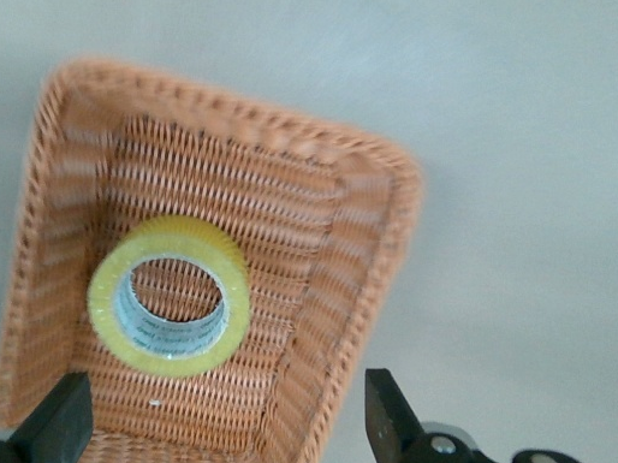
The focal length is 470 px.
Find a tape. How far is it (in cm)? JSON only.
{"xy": [158, 345], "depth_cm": 33.8}
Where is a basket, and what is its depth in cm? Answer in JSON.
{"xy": [316, 197], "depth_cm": 33.6}
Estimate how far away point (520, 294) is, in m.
0.367
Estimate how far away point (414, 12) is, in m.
0.311
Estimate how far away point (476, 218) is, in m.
0.350
